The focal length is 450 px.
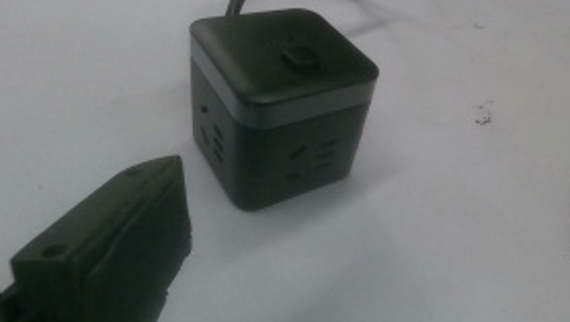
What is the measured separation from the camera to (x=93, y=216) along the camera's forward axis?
69 millimetres

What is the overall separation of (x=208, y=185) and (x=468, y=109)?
0.529 feet

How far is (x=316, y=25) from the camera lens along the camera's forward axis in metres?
0.188

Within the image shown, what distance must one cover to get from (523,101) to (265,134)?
19.9 centimetres

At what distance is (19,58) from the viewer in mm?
246

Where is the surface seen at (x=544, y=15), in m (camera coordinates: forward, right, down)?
(0.377, 0.237, -0.133)

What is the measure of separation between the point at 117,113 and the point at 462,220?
0.170 meters

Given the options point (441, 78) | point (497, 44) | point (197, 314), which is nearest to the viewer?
point (197, 314)

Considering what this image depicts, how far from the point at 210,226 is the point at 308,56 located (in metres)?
0.077

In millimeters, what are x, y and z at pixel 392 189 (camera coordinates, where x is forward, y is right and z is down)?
(205, 51, 13)

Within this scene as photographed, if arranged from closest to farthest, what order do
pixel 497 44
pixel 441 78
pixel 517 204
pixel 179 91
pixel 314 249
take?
pixel 314 249, pixel 517 204, pixel 179 91, pixel 441 78, pixel 497 44

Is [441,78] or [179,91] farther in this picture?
[441,78]

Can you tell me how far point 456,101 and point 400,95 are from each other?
1.41 inches

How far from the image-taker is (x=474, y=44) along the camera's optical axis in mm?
319

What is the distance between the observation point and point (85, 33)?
267mm

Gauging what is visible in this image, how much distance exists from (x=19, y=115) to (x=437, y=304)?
199 mm

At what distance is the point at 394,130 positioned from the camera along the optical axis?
0.236 metres

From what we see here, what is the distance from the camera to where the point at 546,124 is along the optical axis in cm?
25.7

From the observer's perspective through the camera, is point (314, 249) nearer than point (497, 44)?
Yes

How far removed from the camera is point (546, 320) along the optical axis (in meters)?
0.163

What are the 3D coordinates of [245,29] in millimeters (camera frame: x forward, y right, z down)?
(178, -15, -52)

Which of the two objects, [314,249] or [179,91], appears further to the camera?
[179,91]

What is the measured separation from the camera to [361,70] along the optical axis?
0.167 meters
